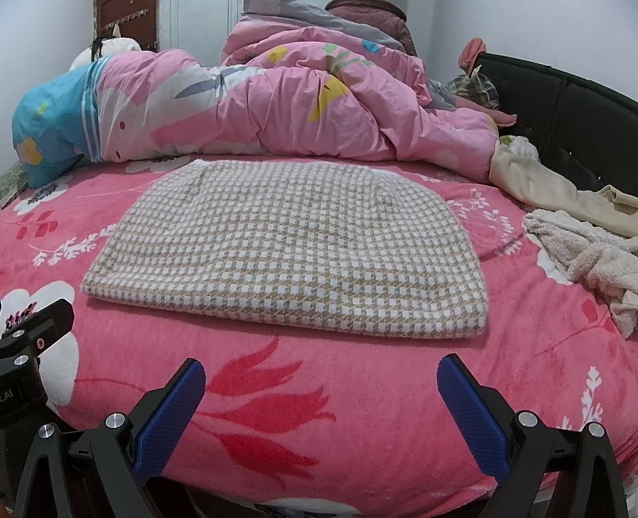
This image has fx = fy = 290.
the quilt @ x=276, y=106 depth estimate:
597 mm.
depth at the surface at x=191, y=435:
191 mm.
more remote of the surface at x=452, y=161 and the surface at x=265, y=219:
The surface at x=452, y=161.
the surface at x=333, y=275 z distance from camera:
282 mm.
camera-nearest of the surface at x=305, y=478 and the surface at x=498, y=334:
The surface at x=305, y=478.
